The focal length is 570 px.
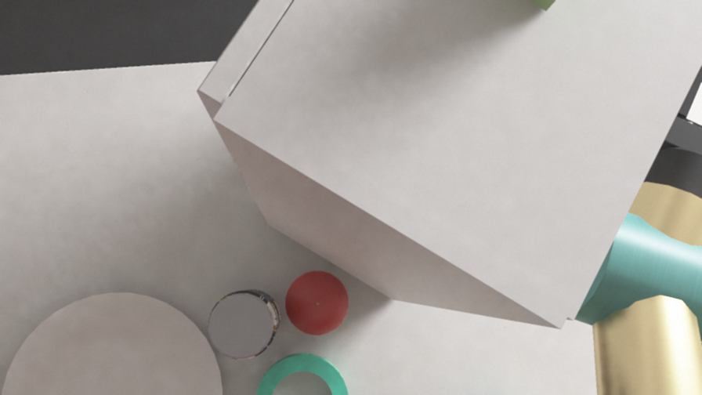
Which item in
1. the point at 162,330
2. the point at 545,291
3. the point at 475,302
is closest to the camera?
the point at 545,291

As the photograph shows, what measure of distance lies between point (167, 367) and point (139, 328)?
5.9 centimetres

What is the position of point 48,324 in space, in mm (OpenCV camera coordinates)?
(-365, 153, 692)

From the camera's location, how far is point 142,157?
74.8cm

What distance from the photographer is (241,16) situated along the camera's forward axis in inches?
56.45

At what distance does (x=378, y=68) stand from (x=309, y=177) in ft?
0.210

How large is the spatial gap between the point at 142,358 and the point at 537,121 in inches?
23.55

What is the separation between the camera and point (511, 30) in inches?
11.42

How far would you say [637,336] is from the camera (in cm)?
40.9

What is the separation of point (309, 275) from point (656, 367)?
396 millimetres

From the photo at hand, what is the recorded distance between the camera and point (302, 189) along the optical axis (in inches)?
12.40

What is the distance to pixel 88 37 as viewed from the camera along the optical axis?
139.1 centimetres

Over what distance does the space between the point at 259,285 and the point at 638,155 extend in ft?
1.765

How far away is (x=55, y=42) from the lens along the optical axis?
1.382m

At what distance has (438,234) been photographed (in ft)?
0.888

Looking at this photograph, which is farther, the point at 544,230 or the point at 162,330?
the point at 162,330

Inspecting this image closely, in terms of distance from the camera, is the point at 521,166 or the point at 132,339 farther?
the point at 132,339

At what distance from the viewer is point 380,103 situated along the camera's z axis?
27.8 centimetres

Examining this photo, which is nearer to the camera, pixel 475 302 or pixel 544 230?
pixel 544 230

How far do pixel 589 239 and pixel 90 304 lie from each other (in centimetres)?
61.7

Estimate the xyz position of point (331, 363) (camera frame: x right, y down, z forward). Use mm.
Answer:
(-25, 210, 727)

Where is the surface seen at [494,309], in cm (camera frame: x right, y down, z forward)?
(8.3, 6.5, 33.0)

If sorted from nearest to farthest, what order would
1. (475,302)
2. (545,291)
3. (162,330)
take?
(545,291) → (475,302) → (162,330)
